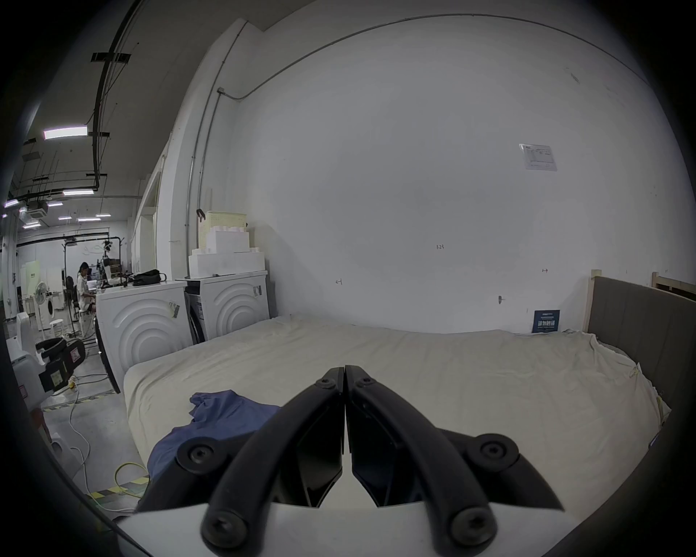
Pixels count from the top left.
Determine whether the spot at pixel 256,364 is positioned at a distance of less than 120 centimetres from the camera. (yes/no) yes
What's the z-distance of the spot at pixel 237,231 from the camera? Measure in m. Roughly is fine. 1.34 metres
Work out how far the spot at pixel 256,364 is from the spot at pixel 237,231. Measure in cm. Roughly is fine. 102 centimetres
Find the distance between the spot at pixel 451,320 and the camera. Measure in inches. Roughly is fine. 41 inches
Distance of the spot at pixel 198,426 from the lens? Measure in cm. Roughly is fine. 34 centimetres
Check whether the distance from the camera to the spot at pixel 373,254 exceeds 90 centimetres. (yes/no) yes
